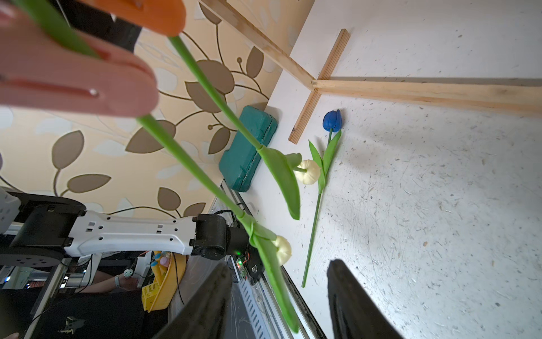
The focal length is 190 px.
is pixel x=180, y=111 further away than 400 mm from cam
yep
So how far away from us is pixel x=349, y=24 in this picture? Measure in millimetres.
about 454 mm
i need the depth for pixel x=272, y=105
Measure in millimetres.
about 629 mm
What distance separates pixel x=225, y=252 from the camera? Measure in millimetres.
about 442 mm
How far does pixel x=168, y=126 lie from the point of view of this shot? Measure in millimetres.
about 603 mm
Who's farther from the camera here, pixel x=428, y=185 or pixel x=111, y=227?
pixel x=111, y=227
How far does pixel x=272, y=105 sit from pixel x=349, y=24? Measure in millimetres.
about 285 mm
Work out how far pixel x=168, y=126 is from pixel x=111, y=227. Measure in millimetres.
about 332 mm
